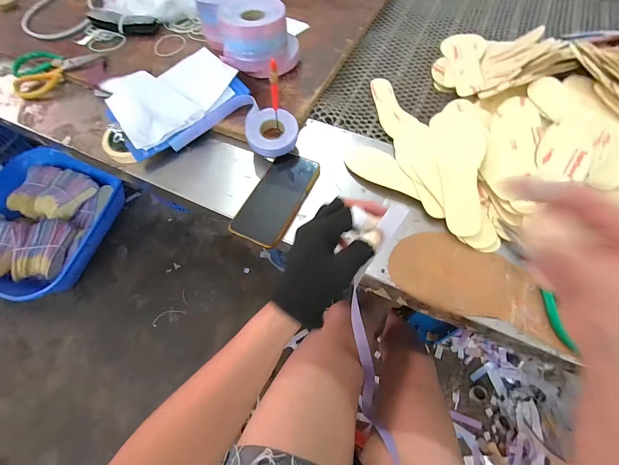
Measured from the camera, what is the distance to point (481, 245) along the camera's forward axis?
395mm

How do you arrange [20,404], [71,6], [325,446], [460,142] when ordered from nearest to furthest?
[325,446] < [460,142] < [71,6] < [20,404]

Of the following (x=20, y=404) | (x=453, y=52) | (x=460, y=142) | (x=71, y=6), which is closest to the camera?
(x=460, y=142)

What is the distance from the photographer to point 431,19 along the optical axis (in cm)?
72.9

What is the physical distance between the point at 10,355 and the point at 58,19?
107.6 cm

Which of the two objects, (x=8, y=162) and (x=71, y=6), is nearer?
(x=71, y=6)

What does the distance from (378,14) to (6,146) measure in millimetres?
1511

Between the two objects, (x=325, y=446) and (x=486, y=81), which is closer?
(x=325, y=446)

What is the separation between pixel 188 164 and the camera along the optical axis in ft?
1.654

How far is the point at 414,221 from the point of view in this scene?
0.429m

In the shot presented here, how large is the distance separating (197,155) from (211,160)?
0.026m

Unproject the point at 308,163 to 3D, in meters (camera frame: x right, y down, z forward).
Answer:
(-0.002, -0.109, 0.471)

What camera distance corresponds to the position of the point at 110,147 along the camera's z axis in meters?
0.502

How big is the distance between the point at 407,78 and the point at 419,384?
1.937ft

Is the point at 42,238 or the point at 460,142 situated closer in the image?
the point at 460,142

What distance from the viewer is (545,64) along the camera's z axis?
45.9 cm

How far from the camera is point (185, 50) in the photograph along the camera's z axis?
63.1cm

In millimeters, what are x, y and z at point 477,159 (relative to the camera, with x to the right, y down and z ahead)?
(246, -106, 437)

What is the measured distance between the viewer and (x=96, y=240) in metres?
1.164

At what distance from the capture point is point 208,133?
517mm

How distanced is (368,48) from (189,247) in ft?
3.043

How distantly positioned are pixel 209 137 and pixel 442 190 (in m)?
0.389

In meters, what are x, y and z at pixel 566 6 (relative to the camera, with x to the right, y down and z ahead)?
(0.639, -0.561, 0.746)
